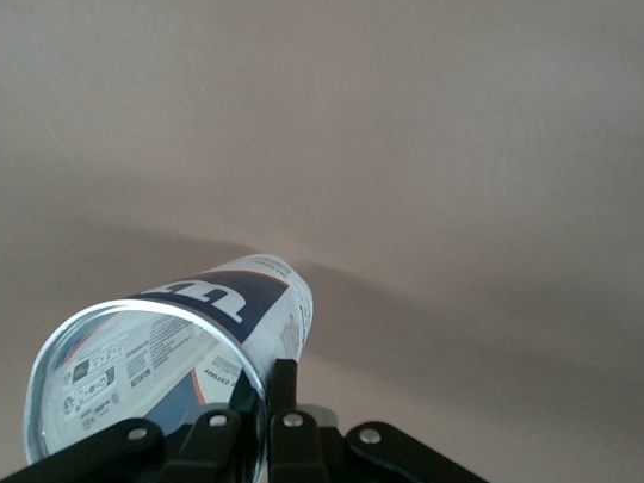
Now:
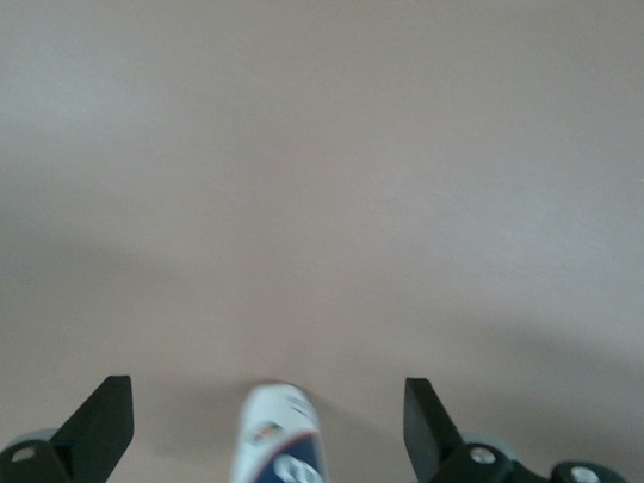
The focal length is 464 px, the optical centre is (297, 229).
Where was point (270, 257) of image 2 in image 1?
[197, 107]
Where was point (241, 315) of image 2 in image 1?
[168, 188]
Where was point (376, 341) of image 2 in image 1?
[347, 214]
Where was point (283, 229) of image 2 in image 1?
[212, 68]
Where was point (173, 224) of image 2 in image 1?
[69, 73]
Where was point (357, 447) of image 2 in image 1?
[331, 354]
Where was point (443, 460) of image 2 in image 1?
on the gripper
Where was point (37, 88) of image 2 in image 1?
out of view
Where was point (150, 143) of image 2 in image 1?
out of view
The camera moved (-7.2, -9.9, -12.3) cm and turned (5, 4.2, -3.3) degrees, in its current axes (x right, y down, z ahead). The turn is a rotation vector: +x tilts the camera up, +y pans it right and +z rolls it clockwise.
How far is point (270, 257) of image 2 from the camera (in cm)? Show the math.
In image 1: (197, 107)
Lens distortion: small
With the camera's turn undone = (197, 107) rotated by (-5, -4.2, 3.3) degrees = (169, 141)
Shift in y = 141 − 257 = -116 px
Pixels from centre = 141 − 229 = -88 px
Depth = (focal length × move down − pixels from centre × move ahead) ÷ shift = (464 × (-9.9) − (-88) × (-12.3)) ÷ (-116) = (-4593.6 − 1082.4) ÷ (-116) = -5676 ÷ (-116) = 48.9 cm
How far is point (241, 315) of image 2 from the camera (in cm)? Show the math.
In image 1: (168, 188)
Lens distortion: small
With the camera's turn undone = (168, 188) rotated by (-5, -4.2, 3.3) degrees = (133, 220)
Shift in x = 133 − 241 = -108 px
Pixels from centre = 133 − 297 = -164 px
Depth = (focal length × move right − pixels from centre × move ahead) ÷ shift = (464 × (-7.2) − (-164) × (-12.3)) ÷ (-108) = (-3340.8 − 2017.2) ÷ (-108) = -5358 ÷ (-108) = 49.6 cm
